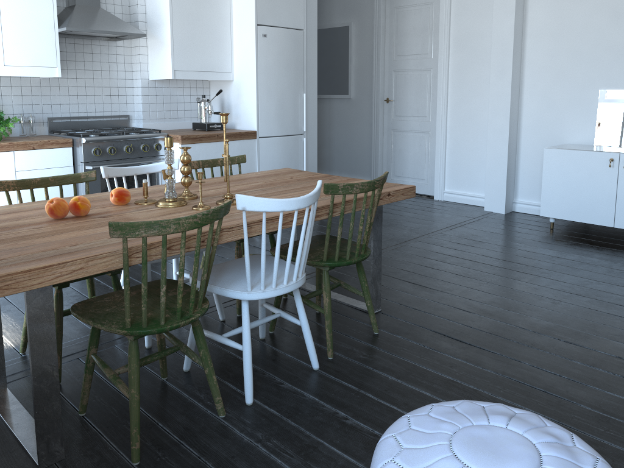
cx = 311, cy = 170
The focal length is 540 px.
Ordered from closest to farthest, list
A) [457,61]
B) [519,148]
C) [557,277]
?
1. [557,277]
2. [519,148]
3. [457,61]

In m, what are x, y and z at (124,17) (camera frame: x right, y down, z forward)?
(-1.65, -1.33, 4.71)

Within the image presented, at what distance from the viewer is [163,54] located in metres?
4.58

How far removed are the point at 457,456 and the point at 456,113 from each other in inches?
197

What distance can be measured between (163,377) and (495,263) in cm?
251

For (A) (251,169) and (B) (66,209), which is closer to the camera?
(B) (66,209)

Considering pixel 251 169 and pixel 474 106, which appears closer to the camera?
pixel 251 169

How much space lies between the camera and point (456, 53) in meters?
5.84

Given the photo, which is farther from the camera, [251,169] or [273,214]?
[251,169]

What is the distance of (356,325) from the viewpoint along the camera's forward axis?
283 centimetres

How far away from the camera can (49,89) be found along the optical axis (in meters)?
4.32

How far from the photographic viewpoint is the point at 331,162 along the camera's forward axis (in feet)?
23.9

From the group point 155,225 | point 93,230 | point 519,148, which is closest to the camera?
point 155,225

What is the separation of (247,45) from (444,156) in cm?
260

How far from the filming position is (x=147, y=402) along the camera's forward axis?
83.3 inches

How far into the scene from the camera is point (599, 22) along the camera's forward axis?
483cm

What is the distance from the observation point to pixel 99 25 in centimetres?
410

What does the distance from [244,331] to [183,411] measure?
37 centimetres

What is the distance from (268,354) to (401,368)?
61cm

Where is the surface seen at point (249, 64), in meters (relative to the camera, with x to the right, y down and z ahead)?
(-0.56, -0.95, 4.80)

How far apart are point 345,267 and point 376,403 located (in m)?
1.67

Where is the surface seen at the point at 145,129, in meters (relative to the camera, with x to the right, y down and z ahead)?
(-1.39, -0.34, 4.47)

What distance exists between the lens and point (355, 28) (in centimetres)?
677
